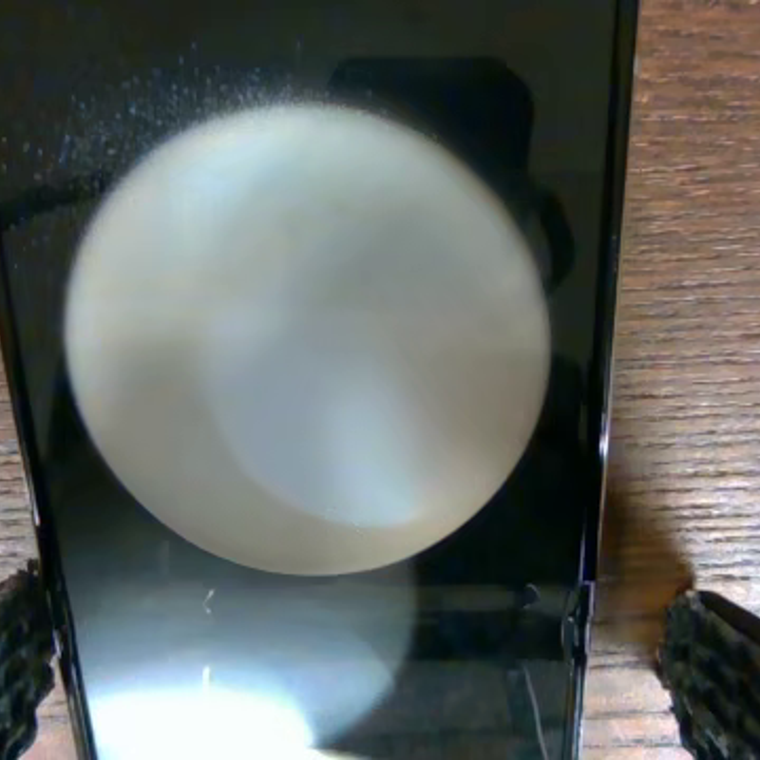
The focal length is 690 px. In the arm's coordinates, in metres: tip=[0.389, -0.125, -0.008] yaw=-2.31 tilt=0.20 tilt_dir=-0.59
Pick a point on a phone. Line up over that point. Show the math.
Phone: at (416, 655)
Spot straight below the gripper: (365, 622)
Gap right in the picture ≈ 0.007 m
Gap up in the picture ≈ -0.006 m
Picture right, in the arm's axes = (cos(yaw), sin(yaw)) = (cos(-2.31), sin(-2.31)) = (-0.674, -0.739)
Picture up, in the arm's axes = (-sin(yaw), cos(yaw)) = (0.739, -0.674)
Move = gap right · picture right + gap up · picture up = 0.007 · (-0.674, -0.739) + (-0.006) · (0.739, -0.674) = (-0.009, -0.001) m
Target = tip + move = (0.389, -0.125) + (-0.009, -0.001) = (0.380, -0.126) m
Length of the move = √((-0.009)² + (-0.001)²) = 0.009 m
Already lined up (within 0.02 m)? 0.009 < 0.02, so yes
